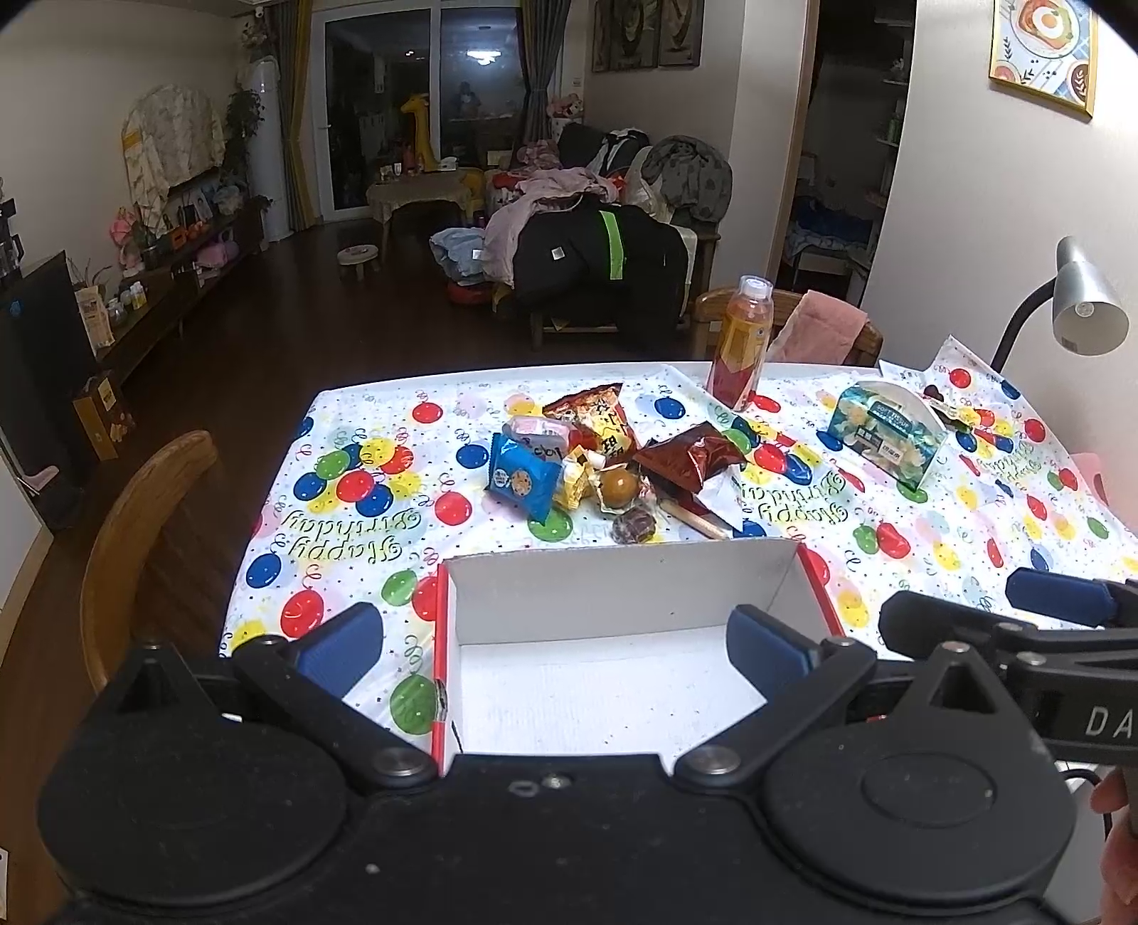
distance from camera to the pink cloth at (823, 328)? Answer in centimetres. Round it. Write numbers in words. One hundred two centimetres
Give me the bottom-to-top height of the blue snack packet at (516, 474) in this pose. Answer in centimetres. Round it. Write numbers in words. Six centimetres
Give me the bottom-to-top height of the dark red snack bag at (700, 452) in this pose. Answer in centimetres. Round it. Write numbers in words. Eight centimetres
